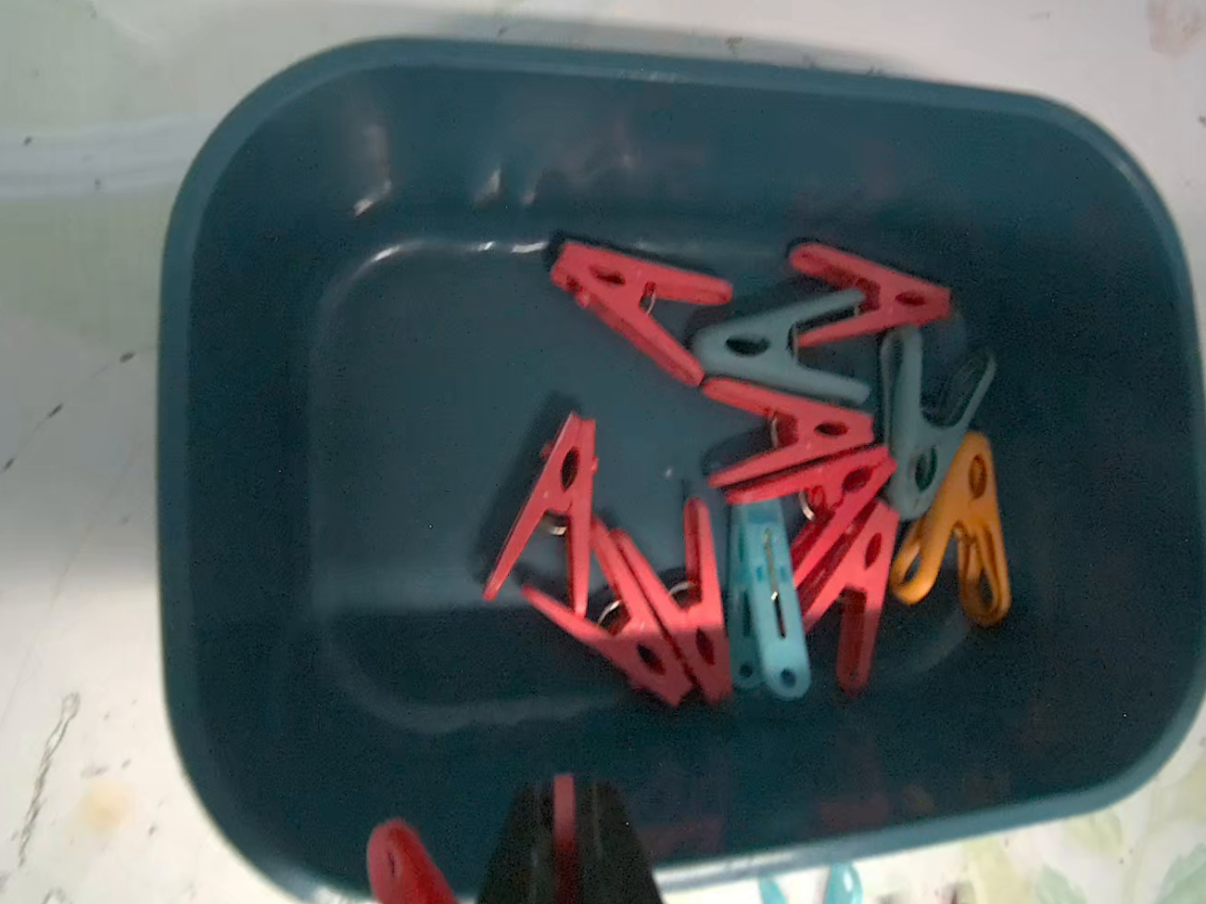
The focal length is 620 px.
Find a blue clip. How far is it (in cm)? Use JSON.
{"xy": [766, 640], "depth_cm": 17.8}
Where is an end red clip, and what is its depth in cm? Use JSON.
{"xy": [568, 474], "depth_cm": 18.9}
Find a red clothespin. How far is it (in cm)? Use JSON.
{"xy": [612, 280], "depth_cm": 19.5}
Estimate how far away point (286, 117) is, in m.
0.123
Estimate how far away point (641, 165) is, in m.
0.168
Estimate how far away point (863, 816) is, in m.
0.145
